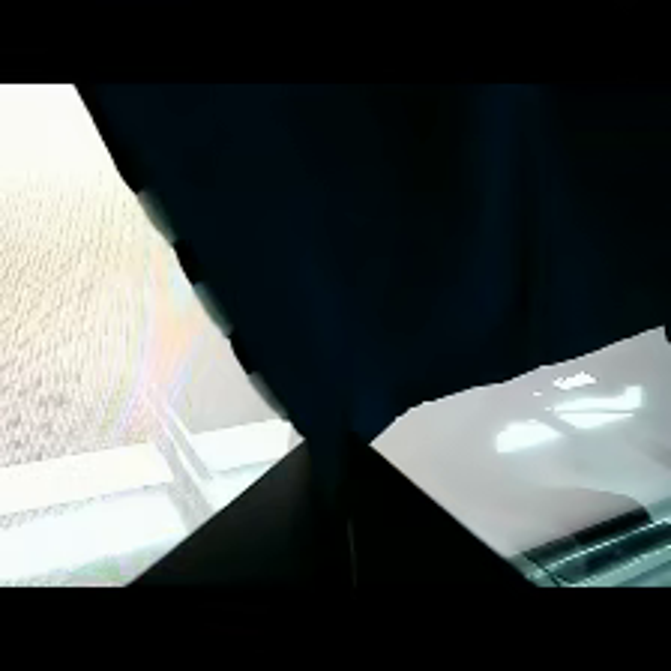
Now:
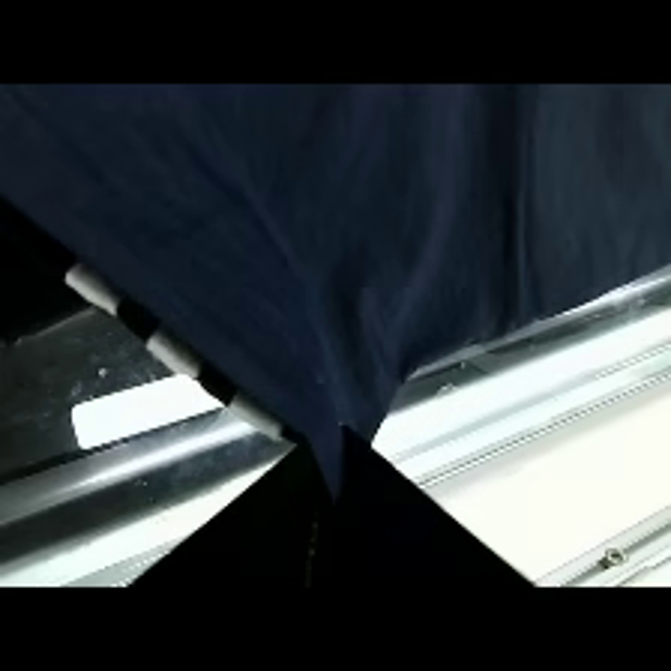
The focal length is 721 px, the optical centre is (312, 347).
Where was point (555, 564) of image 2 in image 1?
out of view
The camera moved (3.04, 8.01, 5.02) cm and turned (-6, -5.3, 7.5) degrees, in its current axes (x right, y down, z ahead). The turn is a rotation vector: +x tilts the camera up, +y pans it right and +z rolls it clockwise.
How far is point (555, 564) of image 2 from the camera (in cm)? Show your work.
Same point in image 1: out of view, so can't triangulate
Estimated depth ≈ 33.3 cm
